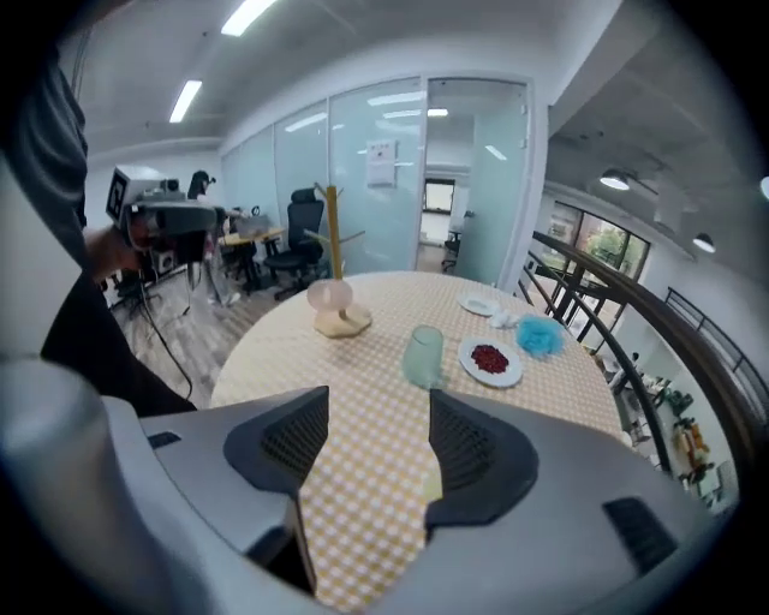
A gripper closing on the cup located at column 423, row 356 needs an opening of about 7 centimeters.
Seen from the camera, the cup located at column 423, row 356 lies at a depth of 30 centimeters.
